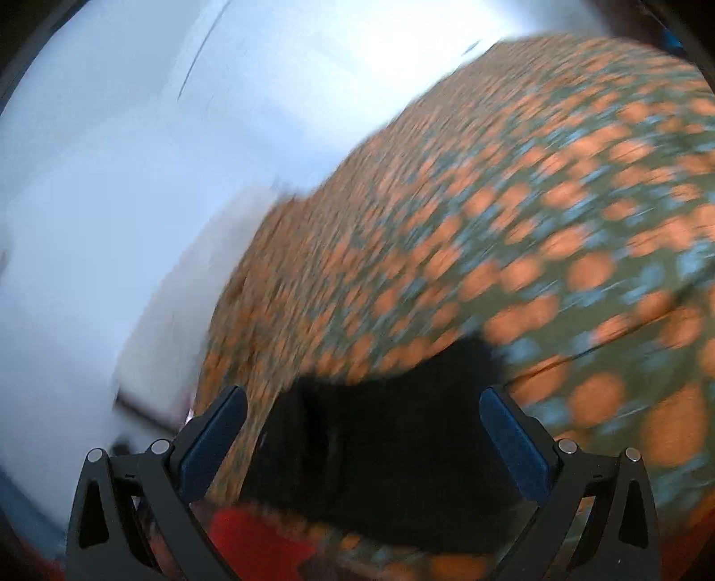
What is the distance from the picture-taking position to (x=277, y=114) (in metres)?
1.925

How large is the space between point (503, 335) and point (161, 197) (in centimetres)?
191.7

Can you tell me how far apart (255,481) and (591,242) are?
2.027 ft

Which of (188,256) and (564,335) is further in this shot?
(188,256)

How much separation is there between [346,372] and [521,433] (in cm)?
35.2

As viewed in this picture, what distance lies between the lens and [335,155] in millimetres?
2208

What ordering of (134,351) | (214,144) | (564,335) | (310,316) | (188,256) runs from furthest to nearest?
(214,144)
(188,256)
(134,351)
(310,316)
(564,335)

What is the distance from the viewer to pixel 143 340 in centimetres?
96.9

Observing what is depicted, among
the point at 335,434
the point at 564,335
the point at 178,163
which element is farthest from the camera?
the point at 178,163

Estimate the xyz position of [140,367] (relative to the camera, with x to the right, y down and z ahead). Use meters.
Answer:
(-1.001, 0.274, 0.929)

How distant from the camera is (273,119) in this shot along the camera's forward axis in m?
1.960

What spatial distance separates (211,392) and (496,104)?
120.7cm

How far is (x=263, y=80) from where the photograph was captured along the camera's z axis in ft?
5.406

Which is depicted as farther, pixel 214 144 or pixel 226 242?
pixel 214 144

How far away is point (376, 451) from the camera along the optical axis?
26.3cm

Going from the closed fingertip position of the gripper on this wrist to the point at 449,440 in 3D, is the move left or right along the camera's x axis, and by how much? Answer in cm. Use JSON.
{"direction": "right", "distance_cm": 7.3}

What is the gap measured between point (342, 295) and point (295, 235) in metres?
0.934

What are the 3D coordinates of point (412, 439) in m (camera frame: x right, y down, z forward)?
(0.048, 0.126, 0.236)

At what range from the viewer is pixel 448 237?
0.392m

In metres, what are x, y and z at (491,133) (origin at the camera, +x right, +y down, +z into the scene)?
(0.261, -0.349, 0.428)

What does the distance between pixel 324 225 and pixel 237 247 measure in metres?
0.638

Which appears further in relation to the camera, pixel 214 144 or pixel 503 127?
pixel 214 144

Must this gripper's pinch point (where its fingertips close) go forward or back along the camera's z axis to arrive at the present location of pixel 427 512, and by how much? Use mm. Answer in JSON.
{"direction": "forward", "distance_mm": 37}

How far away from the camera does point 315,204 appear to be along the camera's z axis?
1.526 m

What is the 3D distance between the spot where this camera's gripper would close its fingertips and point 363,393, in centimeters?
22.4

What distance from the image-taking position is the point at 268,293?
1118 millimetres

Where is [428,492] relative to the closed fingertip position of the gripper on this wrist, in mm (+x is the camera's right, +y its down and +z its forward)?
(53, 114, 53)
